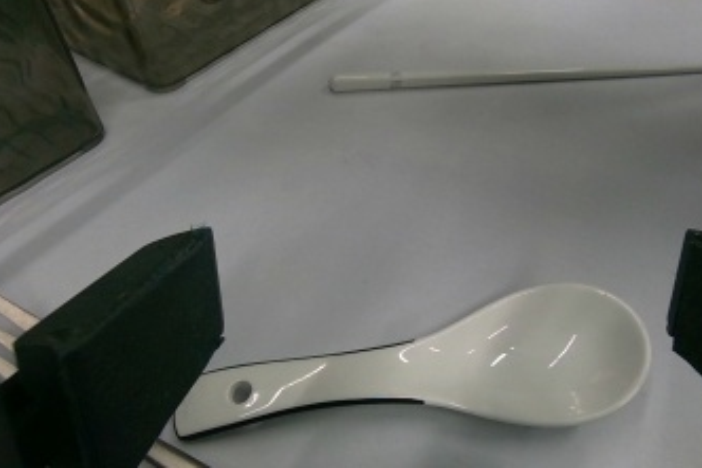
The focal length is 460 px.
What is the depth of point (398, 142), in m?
0.213
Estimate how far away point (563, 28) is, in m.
0.301
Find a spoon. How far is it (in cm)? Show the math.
Pixel: (506, 354)
Opposite edges: (242, 365), (650, 351)
Size in the image = √((650 − 242)² + (365 − 351)²) = 408 px
Real size ≈ 11.6 cm
Depth = focal length × real size ÷ size in the image = 460 × 11.6 ÷ 408 = 13.1 cm
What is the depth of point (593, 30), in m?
0.304
